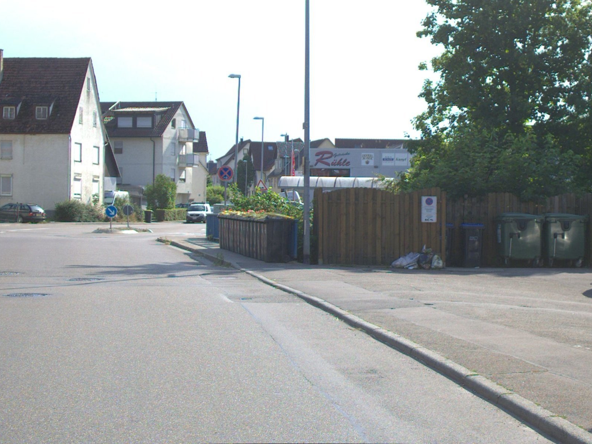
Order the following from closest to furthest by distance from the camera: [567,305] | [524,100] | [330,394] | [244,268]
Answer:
[330,394]
[567,305]
[244,268]
[524,100]

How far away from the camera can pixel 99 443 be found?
8.53m

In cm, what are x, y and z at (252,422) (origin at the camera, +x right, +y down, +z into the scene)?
(-32, 146, 928)

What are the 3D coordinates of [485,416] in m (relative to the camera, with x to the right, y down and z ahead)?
(1.43, 1.46, 9.58)

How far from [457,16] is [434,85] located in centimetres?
247

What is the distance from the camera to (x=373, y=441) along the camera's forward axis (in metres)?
8.62

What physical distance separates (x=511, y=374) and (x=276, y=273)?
49.8 ft

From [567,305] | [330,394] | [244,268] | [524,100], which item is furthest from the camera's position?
[524,100]

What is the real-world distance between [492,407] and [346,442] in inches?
74.6

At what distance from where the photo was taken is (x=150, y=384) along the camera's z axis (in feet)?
36.5

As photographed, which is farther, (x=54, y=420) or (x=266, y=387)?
(x=266, y=387)

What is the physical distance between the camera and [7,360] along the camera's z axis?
1283 centimetres

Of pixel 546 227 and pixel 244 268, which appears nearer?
pixel 244 268

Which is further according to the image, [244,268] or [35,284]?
[244,268]

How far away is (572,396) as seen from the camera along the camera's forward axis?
995 cm

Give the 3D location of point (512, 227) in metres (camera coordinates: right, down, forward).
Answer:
(5.32, 0.13, 31.20)

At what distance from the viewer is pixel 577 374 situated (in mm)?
10911

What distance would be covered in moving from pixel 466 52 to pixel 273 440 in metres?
35.2

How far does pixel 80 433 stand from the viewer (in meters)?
8.93

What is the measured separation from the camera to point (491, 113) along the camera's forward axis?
3978cm

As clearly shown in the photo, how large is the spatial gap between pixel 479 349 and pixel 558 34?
110 feet

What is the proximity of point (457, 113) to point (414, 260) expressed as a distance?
612 inches

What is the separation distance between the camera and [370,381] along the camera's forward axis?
37.4 ft
